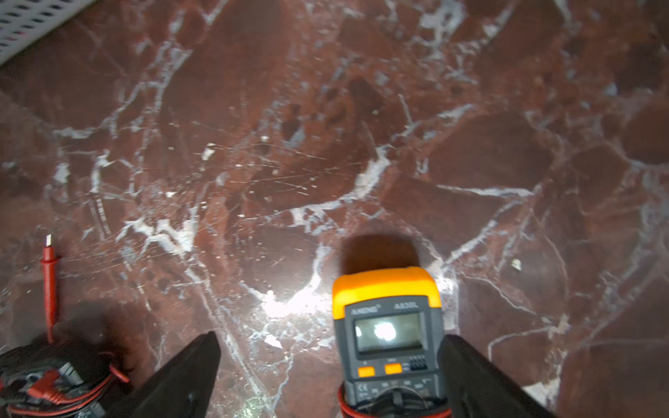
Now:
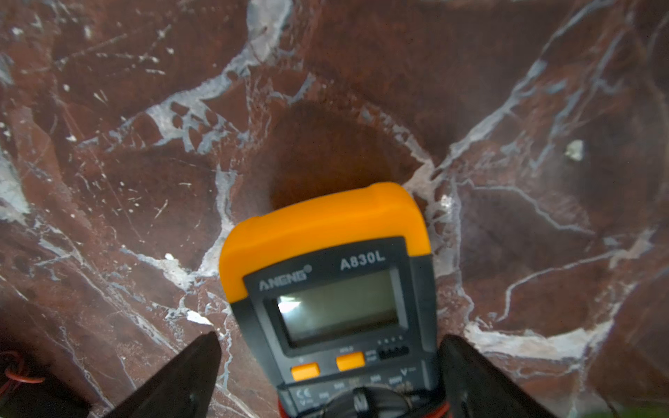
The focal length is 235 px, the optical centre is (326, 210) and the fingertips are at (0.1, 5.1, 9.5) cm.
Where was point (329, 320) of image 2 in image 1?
[384, 340]
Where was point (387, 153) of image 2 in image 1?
[418, 250]
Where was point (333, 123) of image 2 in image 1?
[390, 231]
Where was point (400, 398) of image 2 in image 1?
[420, 400]
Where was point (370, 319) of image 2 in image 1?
[407, 343]
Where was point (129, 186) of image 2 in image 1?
[263, 245]
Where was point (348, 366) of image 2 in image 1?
[391, 372]
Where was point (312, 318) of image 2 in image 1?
[375, 337]
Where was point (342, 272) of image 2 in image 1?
[395, 311]
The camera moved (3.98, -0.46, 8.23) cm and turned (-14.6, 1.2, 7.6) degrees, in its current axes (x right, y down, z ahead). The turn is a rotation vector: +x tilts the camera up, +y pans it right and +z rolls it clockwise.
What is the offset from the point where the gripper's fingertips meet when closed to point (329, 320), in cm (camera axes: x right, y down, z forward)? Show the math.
In image 1: (384, 340)
Lens distortion: small, but non-square pixels can throw off triangulation
Depth by eye ≈ 8.4 cm
Right of the camera ≈ 0.1 cm
Down from the camera ≈ 3.7 cm
From the fingertips = (right, down, depth) - fingertips = (0.1, 3.7, 8.4) - (0.1, 5.1, 9.5) = (0.0, -1.4, -1.1) cm
Between the fingers? maybe
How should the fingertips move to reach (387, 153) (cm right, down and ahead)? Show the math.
In image 1: (418, 250)
Lens distortion: small
Corrected for the turn = (418, 250) rotated by (14.6, -1.2, -7.6) degrees = (412, 178)
Shift in x = 412 - 387 = 25 px
Pixels from centre = 412 - 326 = 86 px
Depth = (focal length * move right - pixels from centre * move ahead) / shift = (235 * 3.98 - 86 * 8.23) / 25 = (935.3 - 707.78) / 25 = 227.52 / 25 = 9.1 cm
Right of the camera = (x - centre x) * depth / focal length = (387 - 326) * 9.1 / 235 = 2.4 cm
Down from the camera = (y - centre y) * depth / focal length = (153 - 210) * 9.1 / 235 = -2.2 cm
From the fingertips = (right, down, depth) - fingertips = (2.4, -2.2, 9.1) - (0.1, 5.1, 9.5) = (2.3, -7.3, -0.4) cm
Between the fingers? no
